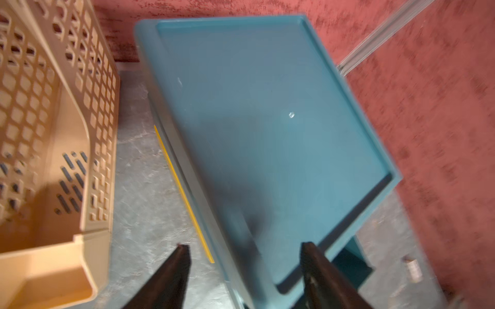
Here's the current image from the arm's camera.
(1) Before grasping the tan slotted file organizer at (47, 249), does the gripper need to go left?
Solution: Yes.
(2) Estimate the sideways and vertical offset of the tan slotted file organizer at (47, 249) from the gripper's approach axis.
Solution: 7.5in to the left / 2.5in down.
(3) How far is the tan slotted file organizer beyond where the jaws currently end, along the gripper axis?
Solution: 1.8in.
